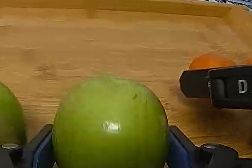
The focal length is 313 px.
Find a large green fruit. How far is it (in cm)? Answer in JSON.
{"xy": [111, 127], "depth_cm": 11.6}
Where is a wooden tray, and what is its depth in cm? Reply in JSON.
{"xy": [98, 44], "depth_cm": 28.6}
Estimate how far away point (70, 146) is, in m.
0.118
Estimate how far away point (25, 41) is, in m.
0.273
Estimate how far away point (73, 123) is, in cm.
12.0
